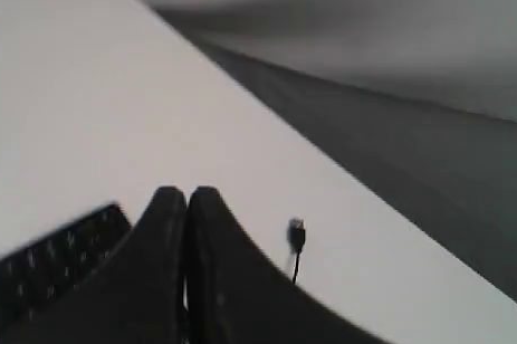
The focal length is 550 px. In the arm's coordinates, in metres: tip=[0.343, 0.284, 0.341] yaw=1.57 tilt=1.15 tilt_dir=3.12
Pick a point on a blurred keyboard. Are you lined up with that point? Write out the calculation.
Blurred keyboard: pixel (53, 264)
Going straight down, the gripper lands: below the picture
Gap right in the picture ≈ -0.089 m
Gap up in the picture ≈ 0.190 m
Picture right, in the arm's axes = (cos(yaw), sin(yaw)) = (cos(1.57), sin(1.57)) = (0.001, 1.000)
Picture up, in the arm's axes = (-sin(yaw), cos(yaw)) = (-1.000, 0.001)
Move = gap right × picture right + gap up × picture up = -0.089 × (0.001, 1.000) + 0.190 × (-1.000, 0.001) = (-0.190, -0.089) m
Goal = tip + move = (0.343, 0.284) + (-0.190, -0.089) = (0.153, 0.195) m
Distance to move = √((-0.190)² + (-0.089)²) = 0.210 m
Lined up (within 0.02 m)? 0.210 ≥ 0.02, so no
